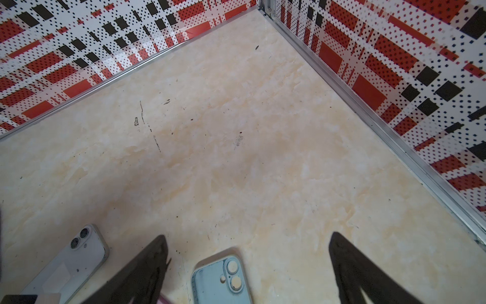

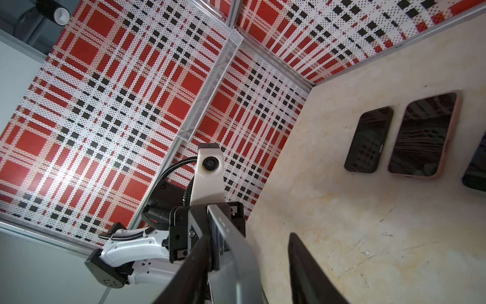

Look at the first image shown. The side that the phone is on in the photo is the left.
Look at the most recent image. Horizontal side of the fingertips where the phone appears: right
